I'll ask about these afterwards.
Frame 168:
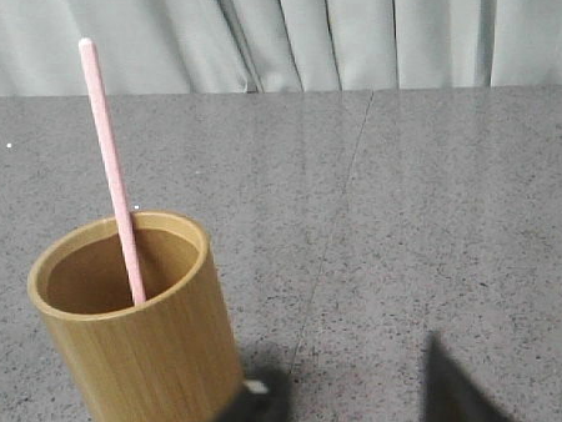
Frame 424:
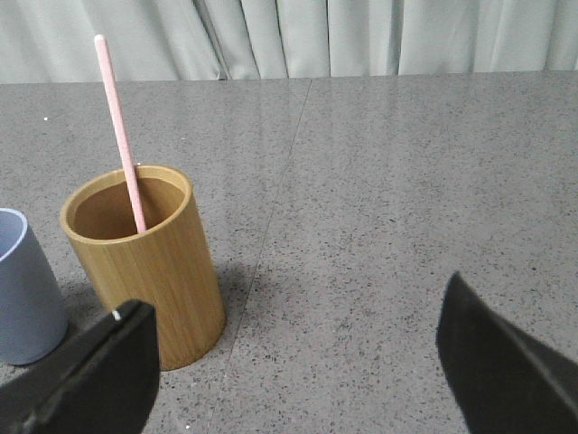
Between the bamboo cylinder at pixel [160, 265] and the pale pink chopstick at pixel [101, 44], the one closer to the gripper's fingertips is the bamboo cylinder.
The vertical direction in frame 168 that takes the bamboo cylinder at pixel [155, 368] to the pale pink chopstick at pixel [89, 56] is up.
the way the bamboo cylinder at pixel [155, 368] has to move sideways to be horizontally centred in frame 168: right.
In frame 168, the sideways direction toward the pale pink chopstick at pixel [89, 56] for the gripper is left.
